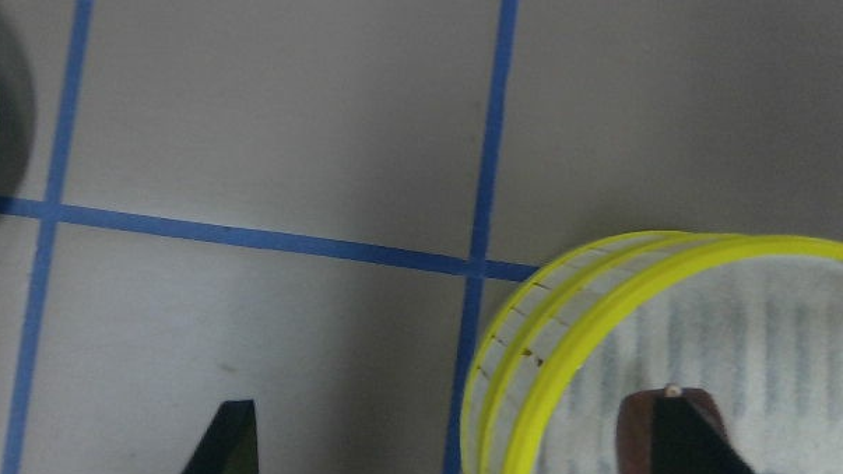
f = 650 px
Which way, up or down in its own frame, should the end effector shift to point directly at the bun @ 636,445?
Down.
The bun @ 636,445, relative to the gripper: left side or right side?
Right.
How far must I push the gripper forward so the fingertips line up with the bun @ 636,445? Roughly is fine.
8 cm.
